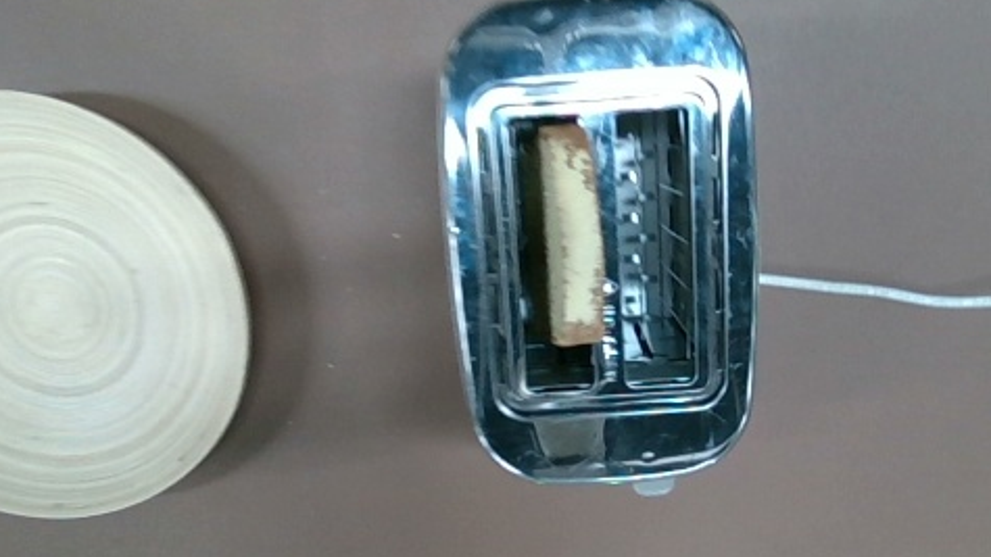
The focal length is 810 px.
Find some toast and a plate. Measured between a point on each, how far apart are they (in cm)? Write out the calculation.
Toast: pixel (564, 230), depth ≈ 36.0 cm
Plate: pixel (55, 328), depth ≈ 58.3 cm
Offset across the image ≈ 37.2 cm
Depth offset = 58.3 - 36.0 = 22.3 cm
Distance = sqrt(offset across the image^2 + depth offset^2) = sqrt(37.2^2 + 22.3^2) = 43.4 cm
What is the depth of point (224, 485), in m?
0.625
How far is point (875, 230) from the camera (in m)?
0.577
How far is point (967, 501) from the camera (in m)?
0.628
